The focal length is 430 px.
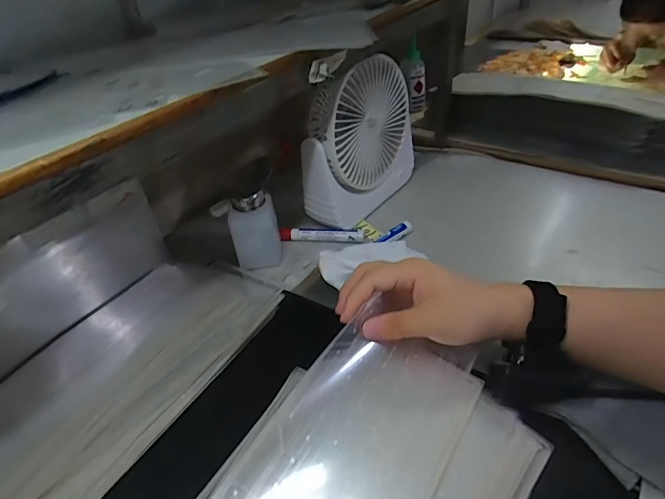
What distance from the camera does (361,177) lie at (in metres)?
0.58

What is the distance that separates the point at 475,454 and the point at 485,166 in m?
0.52

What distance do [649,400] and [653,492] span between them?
0.08m

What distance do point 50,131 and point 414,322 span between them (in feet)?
0.96

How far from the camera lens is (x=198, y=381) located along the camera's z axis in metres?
0.41

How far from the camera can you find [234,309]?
1.556 feet

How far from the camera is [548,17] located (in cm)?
155.1

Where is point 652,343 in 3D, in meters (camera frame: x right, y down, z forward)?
(0.244, 0.072, 0.329)

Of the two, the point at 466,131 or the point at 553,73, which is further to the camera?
the point at 553,73

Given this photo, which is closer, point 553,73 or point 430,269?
point 430,269

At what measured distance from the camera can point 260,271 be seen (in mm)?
540

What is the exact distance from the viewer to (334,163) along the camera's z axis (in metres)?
0.53

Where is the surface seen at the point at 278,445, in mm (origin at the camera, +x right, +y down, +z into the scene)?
(-39, 142, 312)

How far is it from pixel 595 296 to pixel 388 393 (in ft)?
0.61

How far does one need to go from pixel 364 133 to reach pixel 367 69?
76mm

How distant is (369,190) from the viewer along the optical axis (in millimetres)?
606

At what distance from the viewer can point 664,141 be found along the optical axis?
2.111 ft

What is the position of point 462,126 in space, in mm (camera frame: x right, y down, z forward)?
(243, -230, 802)

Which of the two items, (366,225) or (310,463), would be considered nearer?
(310,463)

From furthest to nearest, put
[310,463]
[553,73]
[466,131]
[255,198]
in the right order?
1. [553,73]
2. [466,131]
3. [255,198]
4. [310,463]

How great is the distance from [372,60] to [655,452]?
1.544 ft

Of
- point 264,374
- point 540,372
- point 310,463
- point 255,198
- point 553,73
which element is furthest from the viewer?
point 553,73

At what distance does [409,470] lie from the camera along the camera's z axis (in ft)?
1.01
